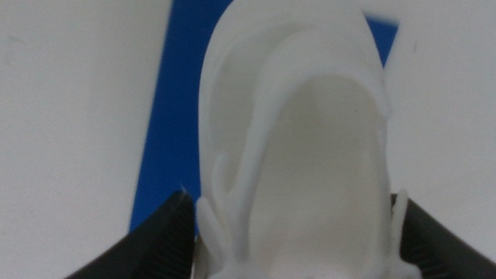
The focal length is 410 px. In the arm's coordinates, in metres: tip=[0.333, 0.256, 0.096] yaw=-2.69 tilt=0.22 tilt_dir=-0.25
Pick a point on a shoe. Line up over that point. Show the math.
Shoe: pixel (287, 65)
Going straight down, the gripper lands at: (302, 151)
Offset right in the image ≈ -0.006 m
Offset up in the image ≈ 0.042 m
Image right, in the arm's axes = (cos(yaw), sin(yaw)) = (cos(-2.69), sin(-2.69)) = (-0.900, -0.436)
Image up, in the arm's axes = (-sin(yaw), cos(yaw)) = (0.436, -0.900)
Move = offset right · image right + offset up · image up = -0.006 · (-0.900, -0.436) + 0.042 · (0.436, -0.900) = (0.024, -0.035) m
Goal = tip + move = (0.333, 0.256) + (0.024, -0.035) = (0.357, 0.221) m
Length of the move = √(0.024² + (-0.035)²) = 0.042 m
Lined up to begin with (within 0.02 m)? 0.042 ≥ 0.02, so no
